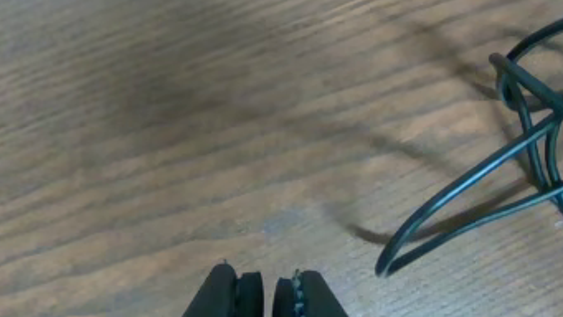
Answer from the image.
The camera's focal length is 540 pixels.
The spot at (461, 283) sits 25.8 cm from the camera.
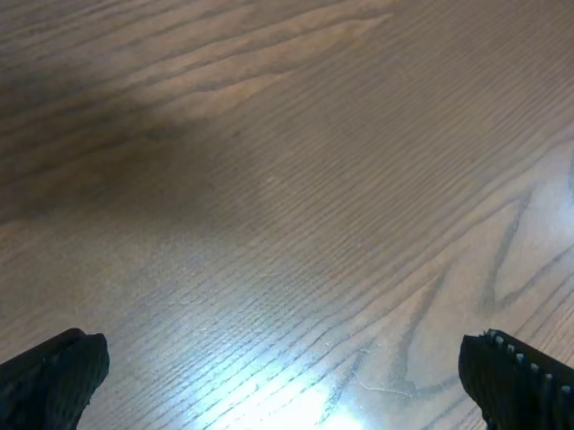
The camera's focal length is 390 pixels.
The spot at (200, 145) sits 24.2 cm from the camera.
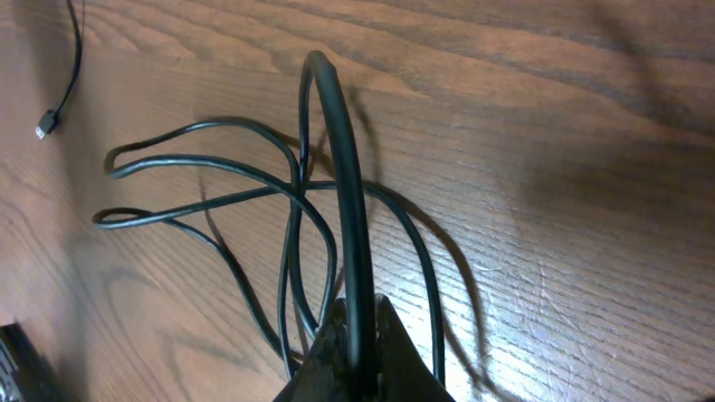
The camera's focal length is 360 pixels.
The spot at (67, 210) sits 39.7 cm from the camera.
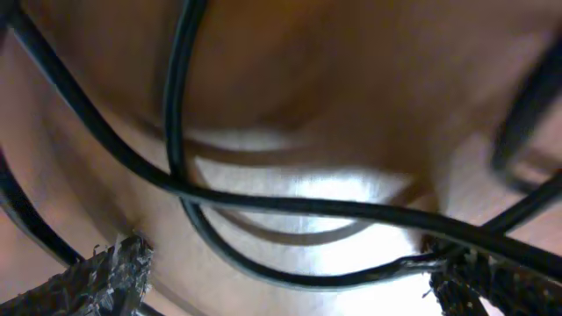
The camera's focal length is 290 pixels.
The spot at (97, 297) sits 7.2 cm from the camera.
